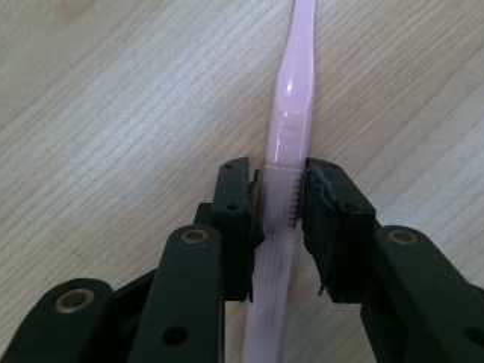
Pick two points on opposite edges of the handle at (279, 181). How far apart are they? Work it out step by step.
Real size ≈ 1.0 cm
Edge pixels: (262, 179), (298, 184)
Size in pixels = √((298 - 262)² + (184 - 179)²) = 36 px
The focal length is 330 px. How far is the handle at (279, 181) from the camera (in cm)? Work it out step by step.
Depth = focal length × real size / size in pixels = 330 × 1.0 / 36 = 9.2 cm
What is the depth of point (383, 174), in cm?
10.8
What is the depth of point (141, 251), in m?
0.114
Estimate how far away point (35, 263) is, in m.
0.116
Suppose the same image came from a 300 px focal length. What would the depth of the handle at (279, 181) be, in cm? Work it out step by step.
Depth = focal length × real size / size in pixels = 300 × 1.0 / 36 = 8.3 cm
